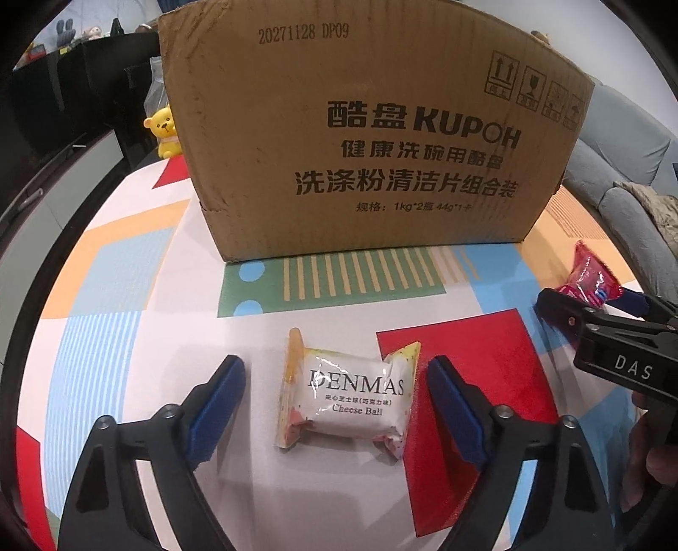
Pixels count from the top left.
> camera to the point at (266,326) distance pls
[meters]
Approximately 0.133m.
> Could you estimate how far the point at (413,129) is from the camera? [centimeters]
About 9.7cm from the camera.
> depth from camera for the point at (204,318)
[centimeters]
Close to 13.6cm.
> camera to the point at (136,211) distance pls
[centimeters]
Its depth is about 21.2cm.
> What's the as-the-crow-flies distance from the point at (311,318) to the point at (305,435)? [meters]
Estimated: 0.060m.
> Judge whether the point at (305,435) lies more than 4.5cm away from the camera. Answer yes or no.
yes
